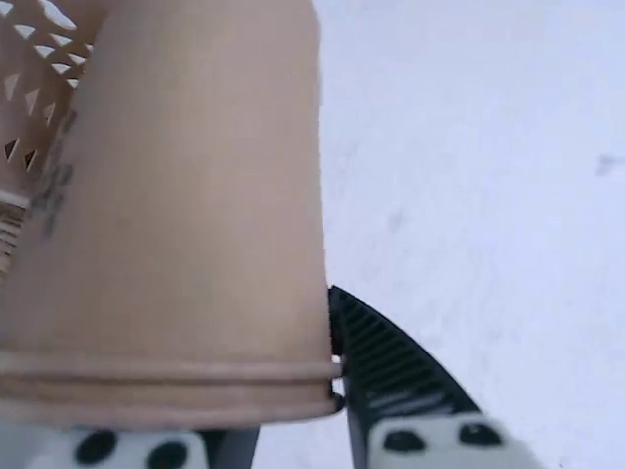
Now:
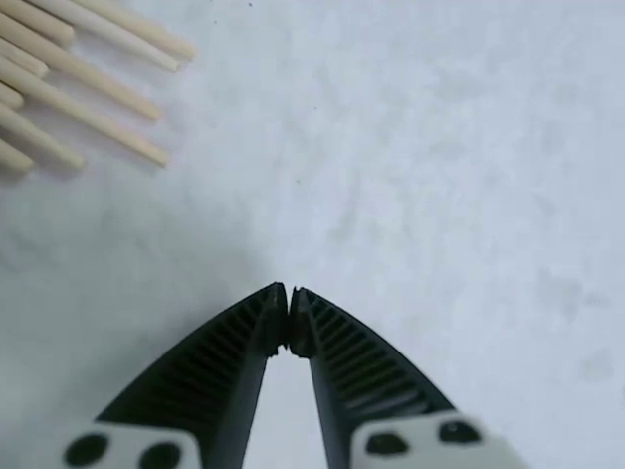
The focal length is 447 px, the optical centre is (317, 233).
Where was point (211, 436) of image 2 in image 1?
on the gripper
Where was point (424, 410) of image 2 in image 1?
on the gripper
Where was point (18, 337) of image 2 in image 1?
out of view
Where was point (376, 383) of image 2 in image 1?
on the gripper
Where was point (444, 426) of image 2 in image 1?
on the gripper
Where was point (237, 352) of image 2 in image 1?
on the gripper
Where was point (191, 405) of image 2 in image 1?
on the gripper
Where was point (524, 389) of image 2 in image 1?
out of view
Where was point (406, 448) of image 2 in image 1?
on the gripper
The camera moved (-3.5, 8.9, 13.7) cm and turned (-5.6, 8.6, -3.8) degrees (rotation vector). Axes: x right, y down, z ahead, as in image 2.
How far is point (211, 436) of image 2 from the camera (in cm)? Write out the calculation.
In image 1: it moves with the camera, so can't triangulate
Depth by eye ≈ 7.8 cm
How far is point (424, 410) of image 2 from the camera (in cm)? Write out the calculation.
In image 1: it moves with the camera, so can't triangulate
Depth by eye ≈ 8.2 cm
